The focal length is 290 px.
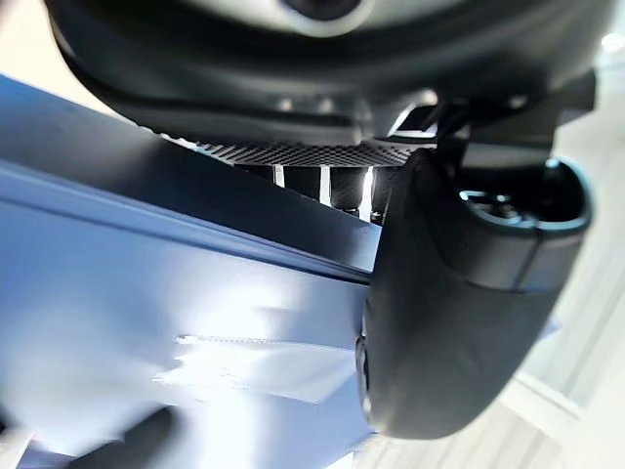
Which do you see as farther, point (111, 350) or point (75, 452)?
point (75, 452)

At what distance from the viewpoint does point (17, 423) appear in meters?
0.099

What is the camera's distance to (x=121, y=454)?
0.386 ft

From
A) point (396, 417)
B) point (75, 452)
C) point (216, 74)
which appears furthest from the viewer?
point (75, 452)

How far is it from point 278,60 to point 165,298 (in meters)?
0.059

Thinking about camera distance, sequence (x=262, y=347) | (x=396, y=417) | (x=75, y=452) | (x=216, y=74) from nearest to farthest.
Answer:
(x=216, y=74) → (x=396, y=417) → (x=262, y=347) → (x=75, y=452)

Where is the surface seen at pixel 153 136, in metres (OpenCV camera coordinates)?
(-0.038, -0.025, 0.064)

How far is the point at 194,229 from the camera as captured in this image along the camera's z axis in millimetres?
60

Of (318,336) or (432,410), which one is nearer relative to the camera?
(432,410)

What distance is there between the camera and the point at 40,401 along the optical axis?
0.090 meters

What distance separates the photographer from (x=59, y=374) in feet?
0.273

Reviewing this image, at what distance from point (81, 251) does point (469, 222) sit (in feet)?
0.250

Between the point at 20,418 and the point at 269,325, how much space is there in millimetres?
99

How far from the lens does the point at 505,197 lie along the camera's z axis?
0.149 feet

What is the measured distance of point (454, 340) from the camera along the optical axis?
0.052 metres

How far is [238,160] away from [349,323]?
5.8cm

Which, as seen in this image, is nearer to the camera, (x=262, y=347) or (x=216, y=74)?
(x=216, y=74)

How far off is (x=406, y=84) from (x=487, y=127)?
14 millimetres

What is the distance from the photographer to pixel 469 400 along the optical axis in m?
0.061

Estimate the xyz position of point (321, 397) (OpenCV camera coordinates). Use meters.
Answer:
(-0.001, 0.063, 0.124)

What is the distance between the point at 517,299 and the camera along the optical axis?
0.045m

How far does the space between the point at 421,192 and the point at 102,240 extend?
2.53 inches

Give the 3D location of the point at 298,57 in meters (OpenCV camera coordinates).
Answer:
(-0.004, -0.028, 0.043)
